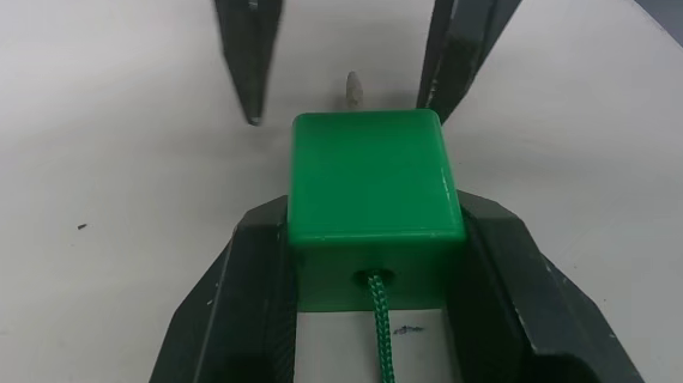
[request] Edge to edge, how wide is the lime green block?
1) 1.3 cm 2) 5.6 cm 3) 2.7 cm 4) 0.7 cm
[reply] 3) 2.7 cm
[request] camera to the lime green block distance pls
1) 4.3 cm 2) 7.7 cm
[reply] 2) 7.7 cm
